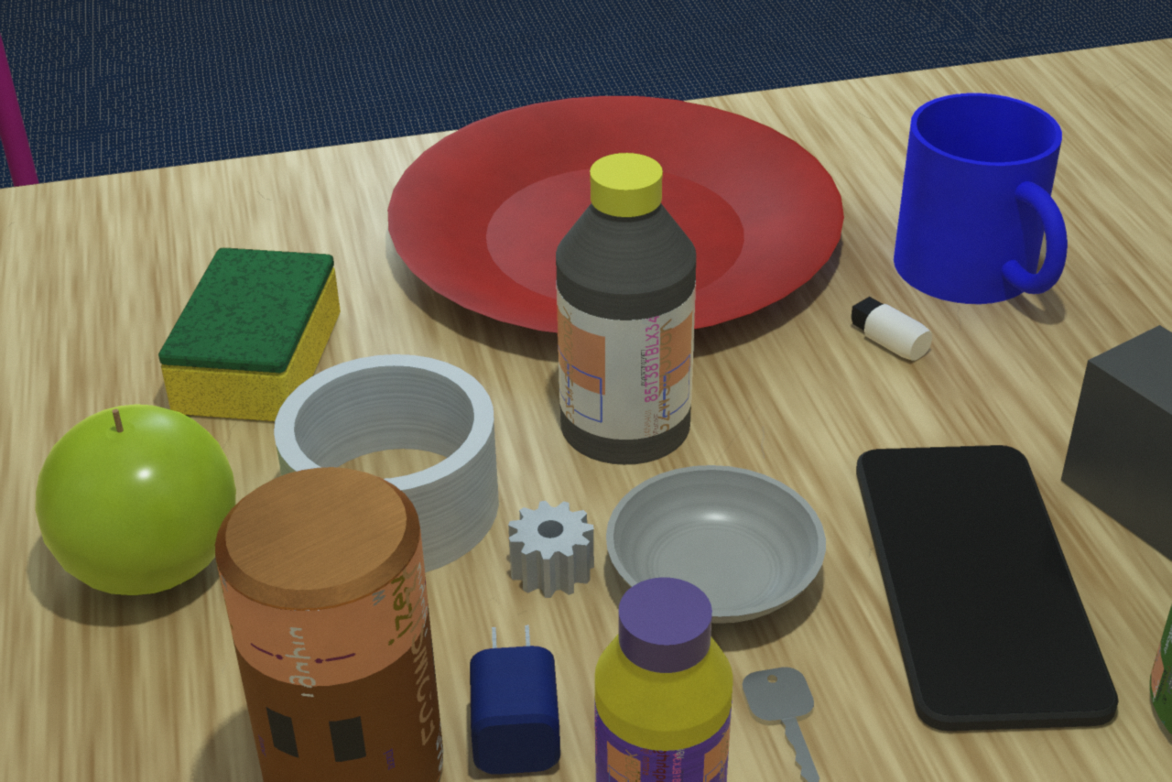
(1) Could you tell me how far apart the key at (x=783, y=709) and the bowl at (x=719, y=537) really are?
Solution: 95 mm
(2) Could you tell me how far apart the spot at (x=422, y=680) and the mug at (x=980, y=205) really are?
Solution: 395 mm
(3) Could you tell me how far apart the spot at (x=690, y=95) and the spot at (x=565, y=155) really are?
Solution: 1570 mm
(4) Could you tell me how far apart the spot at (x=565, y=88) and the spot at (x=505, y=235) really are?
Solution: 1657 mm
(5) Could you tell me how far apart the spot at (x=935, y=602) and the spot at (x=466, y=542) really are?
Solution: 195 mm
